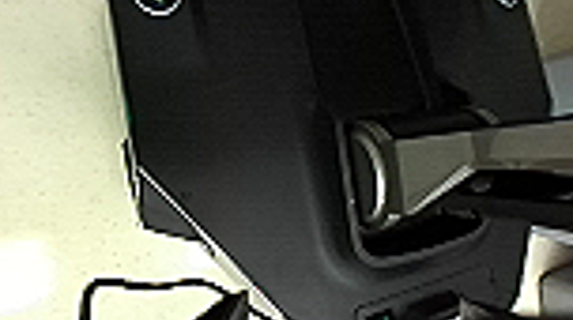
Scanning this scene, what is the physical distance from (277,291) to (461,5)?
0.501 m

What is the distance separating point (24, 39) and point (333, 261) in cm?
63.9

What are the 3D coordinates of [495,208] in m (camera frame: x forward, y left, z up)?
(0.264, -0.165, -0.039)

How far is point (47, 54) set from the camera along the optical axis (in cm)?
61.5

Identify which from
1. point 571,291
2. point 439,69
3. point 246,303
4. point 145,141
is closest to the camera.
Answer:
point 246,303

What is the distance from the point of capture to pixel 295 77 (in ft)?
1.379

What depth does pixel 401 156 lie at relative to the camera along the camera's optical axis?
32.6 centimetres

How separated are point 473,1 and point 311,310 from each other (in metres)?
0.519

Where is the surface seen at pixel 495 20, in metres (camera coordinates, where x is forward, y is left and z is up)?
(0.539, -0.336, 0.224)

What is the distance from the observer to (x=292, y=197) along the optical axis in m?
0.399

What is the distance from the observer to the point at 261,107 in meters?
0.406

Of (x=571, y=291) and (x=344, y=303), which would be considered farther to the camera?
(x=571, y=291)

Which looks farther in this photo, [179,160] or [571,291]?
[571,291]

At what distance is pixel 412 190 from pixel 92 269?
0.590 metres

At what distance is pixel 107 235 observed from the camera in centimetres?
63.8

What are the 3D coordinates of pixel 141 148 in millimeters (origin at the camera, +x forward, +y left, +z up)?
(372, 155, 12)

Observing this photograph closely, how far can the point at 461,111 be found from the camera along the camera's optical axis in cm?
40.6

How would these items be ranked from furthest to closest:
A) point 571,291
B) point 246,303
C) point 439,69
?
point 571,291, point 439,69, point 246,303

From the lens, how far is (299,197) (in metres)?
0.400

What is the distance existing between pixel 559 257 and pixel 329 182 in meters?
1.043

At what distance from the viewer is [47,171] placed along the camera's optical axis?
2.015 feet

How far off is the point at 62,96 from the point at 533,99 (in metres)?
0.807

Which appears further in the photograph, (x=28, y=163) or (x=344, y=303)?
(x=28, y=163)
